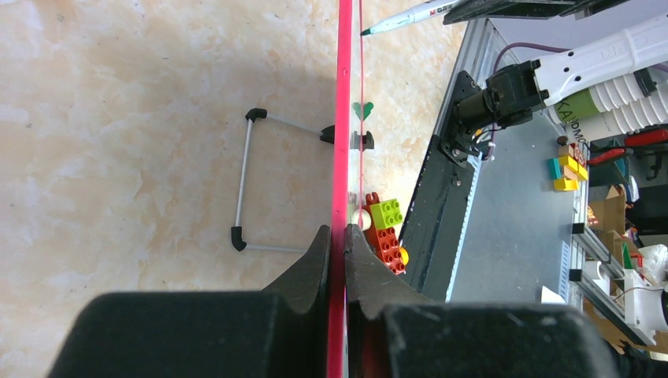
> Please compute the straight-line distance between the spot at (183, 234) and the spot at (12, 254). Give it in m.
0.118 metres
> Guess how far the spot at (638, 232) is from the lens. Give it in m.
3.582 metres
> Depth of the spot at (12, 254) from the viewer? Give it in m.
0.249 metres
> I'm trying to figure out how much farther back the spot at (276, 189) is than the spot at (183, 234). Any idea? Give it in m.
0.065 metres
> Between the spot at (638, 254) and the spot at (120, 263), what's the distance? Give it in m.
3.415 metres
> Judging by depth only, is the spot at (120, 263) nearer to the viewer than the spot at (638, 254)? (Y/N)
Y
> What is the true 3D distance from the spot at (296, 64) to the spot at (276, 189)? Give it in m.
0.166 metres
